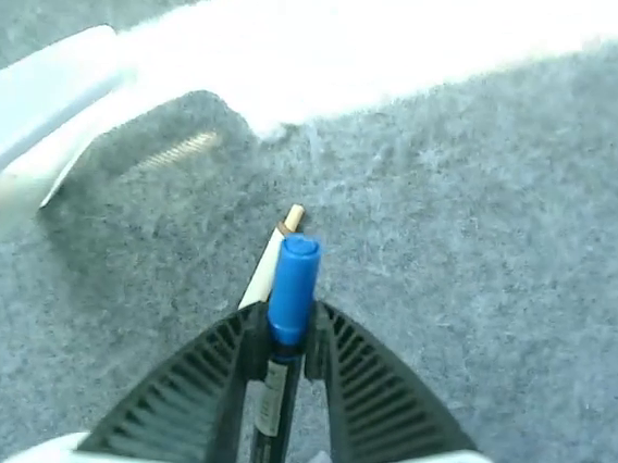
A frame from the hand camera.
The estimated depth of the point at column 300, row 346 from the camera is 0.128m.
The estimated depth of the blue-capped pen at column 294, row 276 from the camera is 0.120m.
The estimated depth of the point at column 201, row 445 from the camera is 0.082m.
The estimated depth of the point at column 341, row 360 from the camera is 0.108m.
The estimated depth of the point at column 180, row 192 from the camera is 0.238m.
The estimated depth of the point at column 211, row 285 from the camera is 0.242m.
